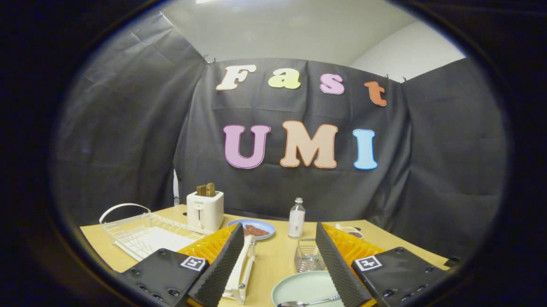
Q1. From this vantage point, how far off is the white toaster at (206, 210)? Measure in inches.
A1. 19.4

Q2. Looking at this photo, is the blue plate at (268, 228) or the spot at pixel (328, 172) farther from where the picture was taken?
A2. spot at pixel (328, 172)

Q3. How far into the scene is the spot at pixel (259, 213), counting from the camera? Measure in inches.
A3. 36.6

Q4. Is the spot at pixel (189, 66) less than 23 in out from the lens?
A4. No

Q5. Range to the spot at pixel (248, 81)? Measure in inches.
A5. 40.5

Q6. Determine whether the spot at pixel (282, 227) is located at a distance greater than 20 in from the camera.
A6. Yes

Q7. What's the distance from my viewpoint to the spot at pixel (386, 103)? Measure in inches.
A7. 38.6

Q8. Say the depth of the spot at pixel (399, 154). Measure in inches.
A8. 35.3

